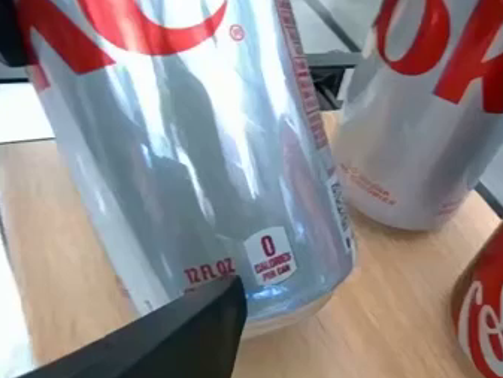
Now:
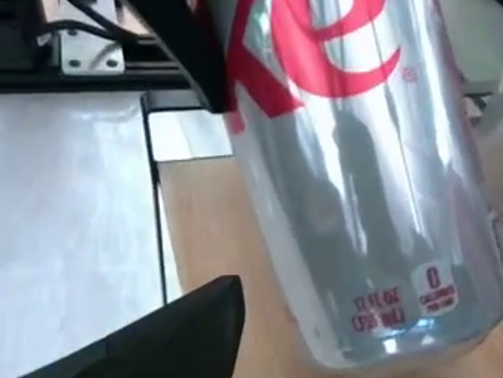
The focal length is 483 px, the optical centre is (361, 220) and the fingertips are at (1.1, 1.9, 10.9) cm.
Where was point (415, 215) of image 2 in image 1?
[248, 181]
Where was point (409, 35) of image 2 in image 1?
out of view
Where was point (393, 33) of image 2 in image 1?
out of view
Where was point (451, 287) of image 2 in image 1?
[287, 254]
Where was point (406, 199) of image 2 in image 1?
[238, 163]
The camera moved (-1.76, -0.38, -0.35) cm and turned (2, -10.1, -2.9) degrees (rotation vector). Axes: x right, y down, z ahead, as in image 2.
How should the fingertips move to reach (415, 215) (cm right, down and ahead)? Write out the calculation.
In image 1: (248, 181)
Lens distortion: small
With the camera's turn undone = (248, 181) rotated by (-2, 10.1, 2.9) degrees = (337, 195)
Shift in x = 337 - 415 = -78 px
Pixels from centre = 337 - 361 = -24 px
Depth = (focal length × move right - pixels from centre × move ahead) / shift = (483 × (-1.76) - (-24) × (-0.35)) / (-78) = (-850.08 - 8.4) / (-78) = -858.48 / (-78) = 11.0 cm
Right of the camera = (x - centre x) × depth / focal length = (415 - 361) × 11.0 / 483 = 1.2 cm
Down from the camera = (y - centre y) × depth / focal length = (215 - 220) × 11.0 / 483 = -0.1 cm
Offset = (right, down, depth) - fingertips = (1.2, -0.1, 11.0) - (1.1, 1.9, 10.9) = (0.1, -2.0, 0.1) cm
Between the fingers? maybe
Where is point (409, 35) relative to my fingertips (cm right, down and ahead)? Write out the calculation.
In image 1: out of view, so can't triangulate
Depth by eye ≈ 11.2 cm
Right of the camera = (x - centre x) × depth / focal length = (409 - 361) × 11.2 / 483 = 1.1 cm
Down from the camera = (y - centre y) × depth / focal length = (35 - 220) × 11.2 / 483 = -4.3 cm
Offset = (right, down, depth) - fingertips = (1.1, -4.3, 11.2) - (1.1, 1.9, 10.9) = (0.0, -6.2, 0.3) cm
Between the fingers? no
